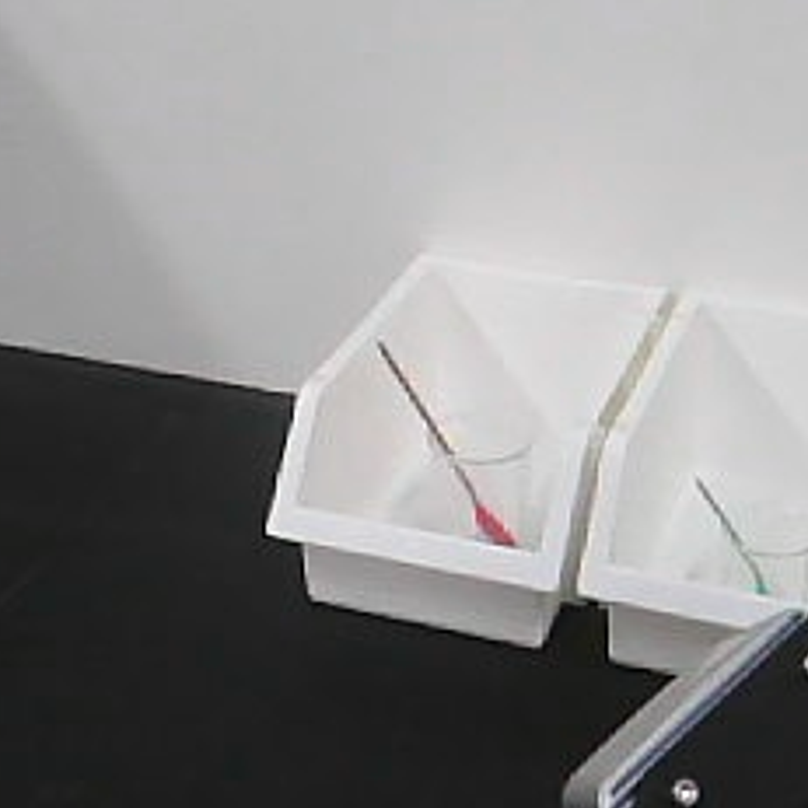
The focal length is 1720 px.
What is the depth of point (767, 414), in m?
0.996
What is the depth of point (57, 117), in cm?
109.4
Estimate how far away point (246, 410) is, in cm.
110.1
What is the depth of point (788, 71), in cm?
92.7
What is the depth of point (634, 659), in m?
0.855
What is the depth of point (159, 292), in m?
1.123
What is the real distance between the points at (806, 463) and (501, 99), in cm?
27.5
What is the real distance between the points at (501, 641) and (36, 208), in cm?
45.5
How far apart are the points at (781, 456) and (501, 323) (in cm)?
18.2
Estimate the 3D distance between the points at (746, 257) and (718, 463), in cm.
12.8
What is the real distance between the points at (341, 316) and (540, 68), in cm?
21.6
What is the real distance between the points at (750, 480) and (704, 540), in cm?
6.4
